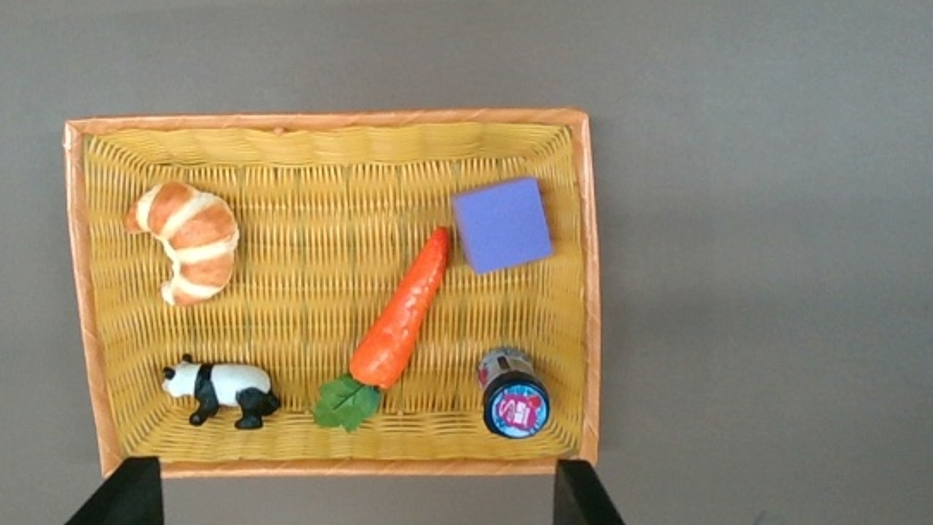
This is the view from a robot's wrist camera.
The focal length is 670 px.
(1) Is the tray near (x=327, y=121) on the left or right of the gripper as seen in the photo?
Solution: Left.
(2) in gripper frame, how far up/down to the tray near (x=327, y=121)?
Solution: 12.5 cm up.
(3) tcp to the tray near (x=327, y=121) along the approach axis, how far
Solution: 34.3 cm.
